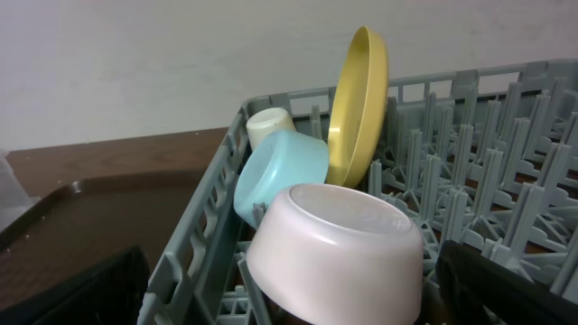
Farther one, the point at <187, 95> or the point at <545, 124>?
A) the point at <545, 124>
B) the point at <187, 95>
B
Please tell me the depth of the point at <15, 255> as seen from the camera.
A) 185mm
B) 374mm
B
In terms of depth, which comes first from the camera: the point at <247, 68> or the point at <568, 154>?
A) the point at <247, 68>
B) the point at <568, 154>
B
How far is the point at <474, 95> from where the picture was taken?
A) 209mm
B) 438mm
B
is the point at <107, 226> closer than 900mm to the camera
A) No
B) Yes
B
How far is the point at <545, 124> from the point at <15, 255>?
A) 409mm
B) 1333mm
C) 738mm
C
